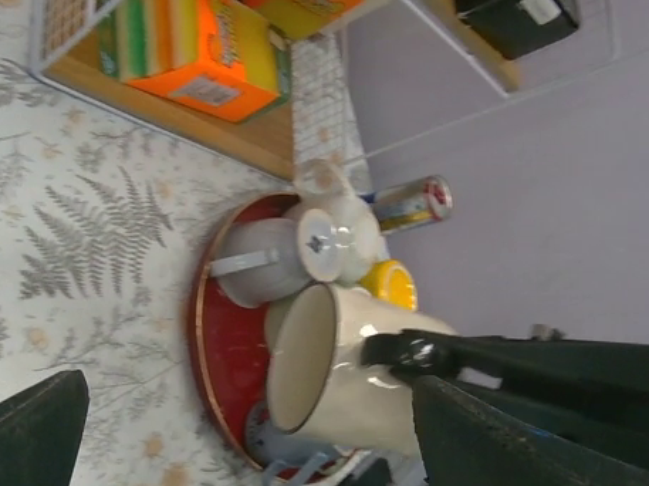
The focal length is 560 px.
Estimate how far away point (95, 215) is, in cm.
44.5
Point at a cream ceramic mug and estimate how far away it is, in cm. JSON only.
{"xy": [342, 377], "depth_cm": 27.0}
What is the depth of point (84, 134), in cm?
44.5
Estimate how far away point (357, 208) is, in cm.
55.1
